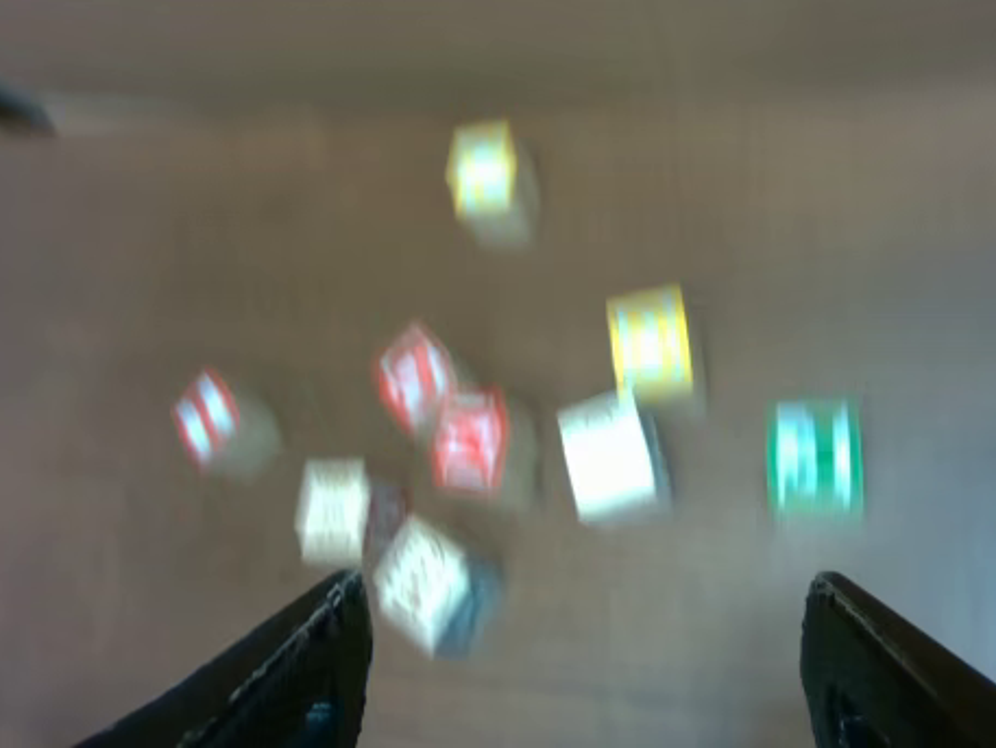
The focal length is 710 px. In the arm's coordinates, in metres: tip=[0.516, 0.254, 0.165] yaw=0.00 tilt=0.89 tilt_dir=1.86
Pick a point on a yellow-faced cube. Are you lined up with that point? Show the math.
Yellow-faced cube: pixel (654, 363)
Spot straight below the gripper: (748, 642)
Error right in the image ≈ -0.023 m
Error up in the image ≈ 0.096 m
Image right, in the arm's axes = (cos(yaw), sin(yaw)) = (cos(0.00), sin(0.00)) = (1.000, 0.000)
Image up, in the arm's axes = (-sin(yaw), cos(yaw)) = (0.000, 1.000)
Move = error right · image right + error up · image up = -0.023 · (1.000, 0.000) + 0.096 · (0.000, 1.000) = (-0.023, 0.096) m
New position = tip + move = (0.516, 0.254) + (-0.023, 0.096) = (0.493, 0.350) m
Distance to move = √((-0.023)² + 0.096²) = 0.099 m
Lined up (within 0.02 m)? 0.099 ≥ 0.02, so no
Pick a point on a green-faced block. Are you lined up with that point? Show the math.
Green-faced block: pixel (814, 435)
Spot straight below the gripper: (748, 642)
Error right in the image ≈ 0.030 m
Error up in the image ≈ 0.063 m
Image right, in the arm's axes = (cos(yaw), sin(yaw)) = (cos(0.00), sin(0.00)) = (1.000, 0.000)
Image up, in the arm's axes = (-sin(yaw), cos(yaw)) = (0.000, 1.000)
Move = error right · image right + error up · image up = 0.030 · (1.000, 0.000) + 0.063 · (0.000, 1.000) = (0.030, 0.063) m
New position = tip + move = (0.516, 0.254) + (0.030, 0.063) = (0.546, 0.317) m
Distance to move = √(0.030² + 0.063²) = 0.070 m
Lined up (within 0.02 m)? 0.070 ≥ 0.02, so no
